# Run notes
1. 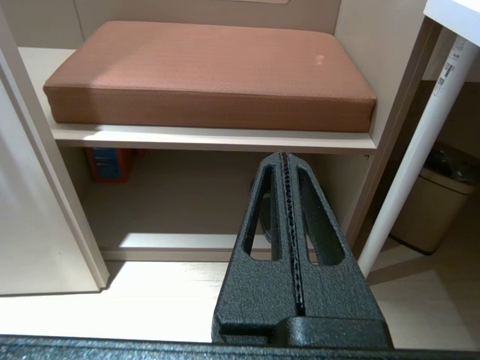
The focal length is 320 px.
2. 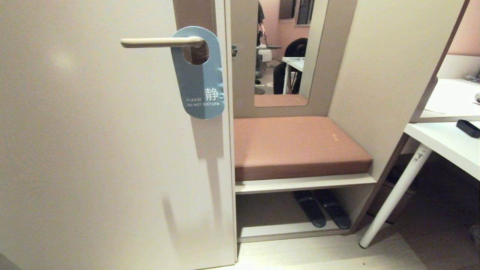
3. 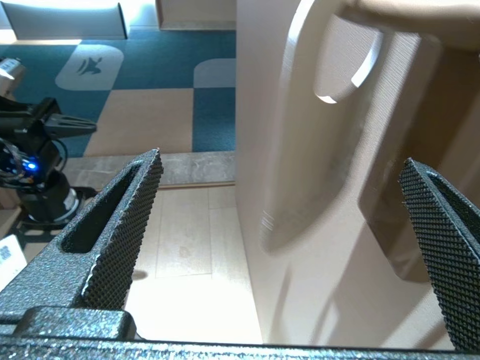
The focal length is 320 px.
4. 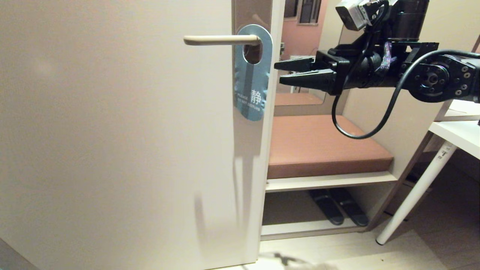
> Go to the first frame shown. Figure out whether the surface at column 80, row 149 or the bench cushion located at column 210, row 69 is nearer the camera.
The bench cushion located at column 210, row 69.
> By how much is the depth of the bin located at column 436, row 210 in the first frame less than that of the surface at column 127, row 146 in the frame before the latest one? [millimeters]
787 mm.
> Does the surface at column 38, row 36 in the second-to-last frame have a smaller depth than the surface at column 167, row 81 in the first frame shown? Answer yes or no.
No.
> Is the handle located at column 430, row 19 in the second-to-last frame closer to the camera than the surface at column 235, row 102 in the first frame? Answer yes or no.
Yes.
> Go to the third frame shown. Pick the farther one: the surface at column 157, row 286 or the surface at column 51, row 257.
The surface at column 157, row 286.
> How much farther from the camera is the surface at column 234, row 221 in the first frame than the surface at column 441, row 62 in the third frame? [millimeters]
835 mm.
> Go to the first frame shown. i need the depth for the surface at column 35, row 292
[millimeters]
841 mm.
